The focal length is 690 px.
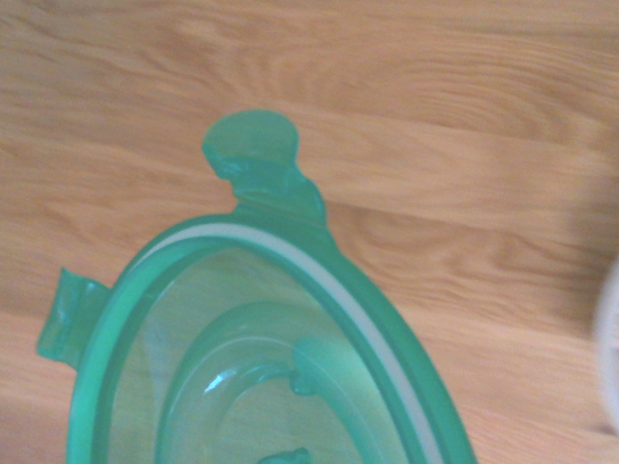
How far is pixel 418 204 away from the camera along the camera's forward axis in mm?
378

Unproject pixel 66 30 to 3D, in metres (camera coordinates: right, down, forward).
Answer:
(-0.137, -0.114, 0.390)

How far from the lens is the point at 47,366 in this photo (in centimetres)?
41.2

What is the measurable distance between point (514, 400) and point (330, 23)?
22.9 centimetres

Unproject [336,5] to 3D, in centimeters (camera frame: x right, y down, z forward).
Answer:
(1.4, -12.1, 37.3)

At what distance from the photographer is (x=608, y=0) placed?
1.169 feet

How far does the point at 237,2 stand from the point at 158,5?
0.044m

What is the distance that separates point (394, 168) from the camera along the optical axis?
378mm

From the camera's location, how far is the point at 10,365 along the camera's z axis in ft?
1.359

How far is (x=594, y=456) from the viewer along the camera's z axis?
38.3 cm

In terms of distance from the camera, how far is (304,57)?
1.239ft

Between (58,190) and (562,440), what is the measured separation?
1.040 ft

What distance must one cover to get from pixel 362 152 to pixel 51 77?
182mm

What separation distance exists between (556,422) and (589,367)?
3.5 centimetres

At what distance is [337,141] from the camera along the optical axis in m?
0.380

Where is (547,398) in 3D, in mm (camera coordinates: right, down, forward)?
(130, 91, 382)

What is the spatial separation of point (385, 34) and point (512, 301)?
159 millimetres

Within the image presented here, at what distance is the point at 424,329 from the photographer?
38.6cm
